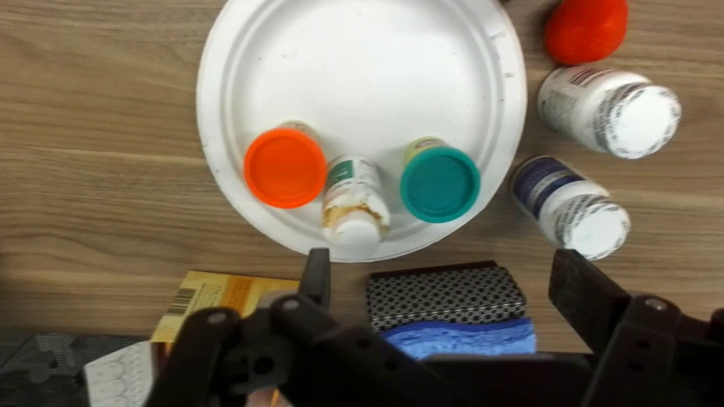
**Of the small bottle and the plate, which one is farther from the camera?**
The plate

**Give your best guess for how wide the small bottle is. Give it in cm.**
Approximately 3.9 cm

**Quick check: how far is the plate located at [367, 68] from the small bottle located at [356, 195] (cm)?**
Approximately 9.8 cm

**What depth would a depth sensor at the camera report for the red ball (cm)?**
Approximately 24.0 cm

